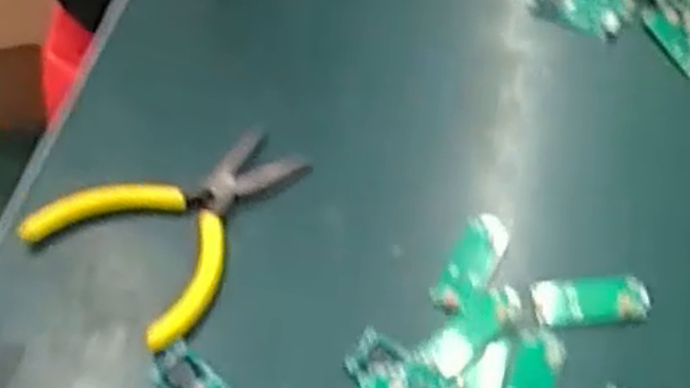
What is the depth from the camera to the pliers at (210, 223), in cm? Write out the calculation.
Opposite edges: (308, 162), (147, 351)
Actual size across the view ≈ 11.3 cm
Size in the image = √((308 − 147)² + (351 − 162)²) = 248 px
Focal length ≈ 970 px
Depth = focal length × actual size / size in the image = 970 × 11.3 / 248 = 44.2 cm
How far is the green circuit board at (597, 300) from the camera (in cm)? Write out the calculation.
Opposite edges: (532, 307), (649, 297)
Actual size across the view ≈ 5.3 cm
Size in the image = √((649 − 532)² + (307 − 297)²) = 117 px
Depth = focal length × actual size / size in the image = 970 × 5.3 / 117 = 43.9 cm
